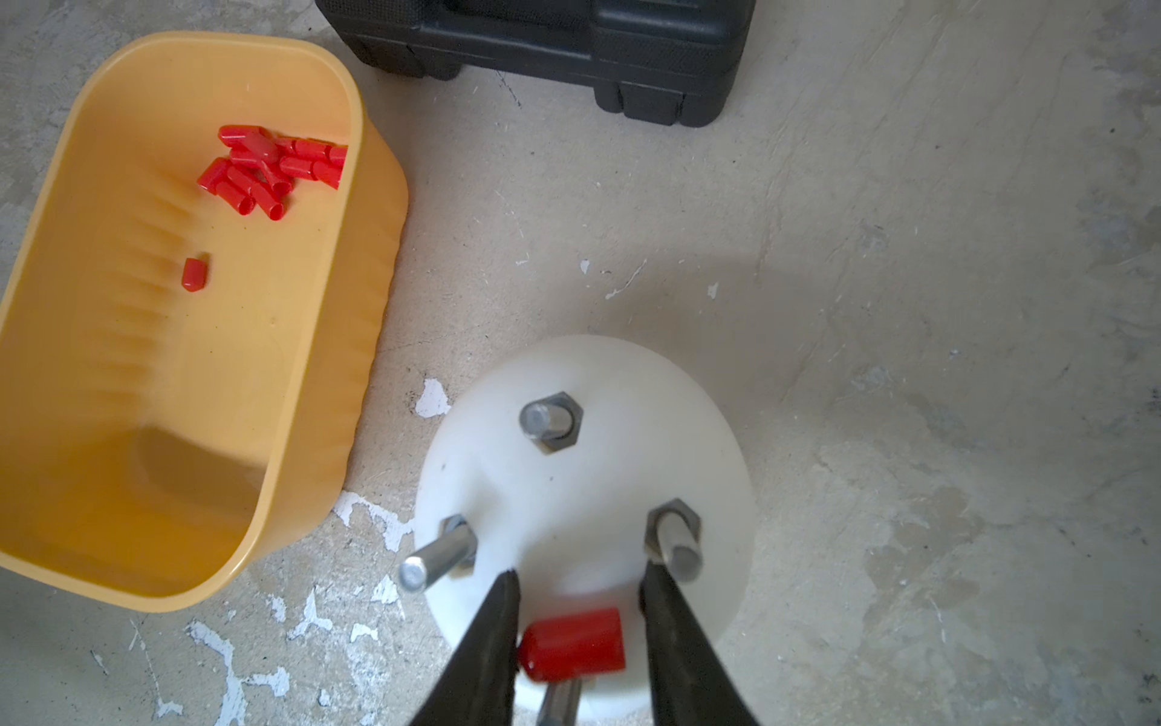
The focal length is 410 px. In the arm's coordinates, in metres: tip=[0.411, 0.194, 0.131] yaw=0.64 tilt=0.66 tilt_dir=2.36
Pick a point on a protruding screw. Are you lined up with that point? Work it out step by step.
Protruding screw: at (562, 697)
Spot straight below the gripper: (580, 594)
Error right in the picture ≈ -0.003 m
Error up in the picture ≈ -0.015 m
Picture right, in the arm's axes = (cos(yaw), sin(yaw)) = (cos(0.64), sin(0.64)) = (0.802, 0.597)
Picture up, in the arm's axes = (-sin(yaw), cos(yaw)) = (-0.597, 0.802)
Move = error right · picture right + error up · picture up = -0.003 · (0.802, 0.597) + (-0.015) · (-0.597, 0.802) = (0.007, -0.014) m
New position = tip + move = (0.411, 0.194) + (0.007, -0.014) = (0.418, 0.180) m
Length of the move = √(0.007² + (-0.014)²) = 0.016 m
Lined up (within 0.02 m)? 0.016 < 0.02, so yes
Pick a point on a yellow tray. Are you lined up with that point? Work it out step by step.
Yellow tray: at (179, 404)
Spot straight below the gripper: (580, 594)
Error right in the picture ≈ -0.258 m
Error up in the picture ≈ 0.052 m
Picture right, in the arm's axes = (cos(yaw), sin(yaw)) = (cos(0.64), sin(0.64)) = (0.802, 0.597)
Picture up, in the arm's axes = (-sin(yaw), cos(yaw)) = (-0.597, 0.802)
Move = error right · picture right + error up · picture up = -0.258 · (0.802, 0.597) + 0.052 · (-0.597, 0.802) = (-0.238, -0.112) m
New position = tip + move = (0.411, 0.194) + (-0.238, -0.112) = (0.173, 0.082) m
Length of the move = √((-0.238)² + (-0.112)²) = 0.263 m
Lined up (within 0.02 m)? 0.263 ≥ 0.02, so no
